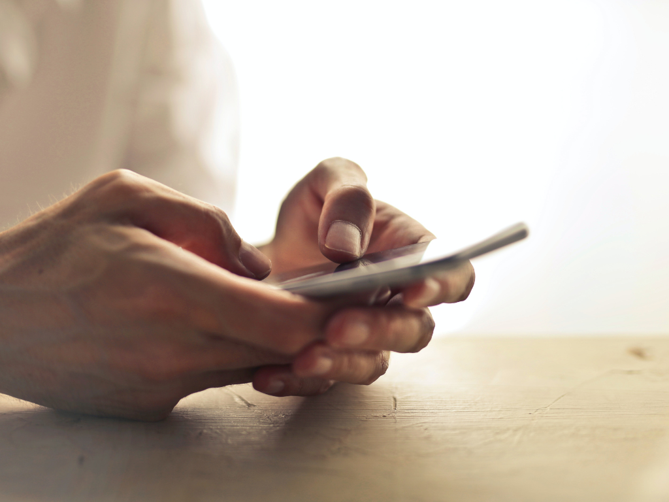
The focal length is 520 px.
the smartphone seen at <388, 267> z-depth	21.7 cm
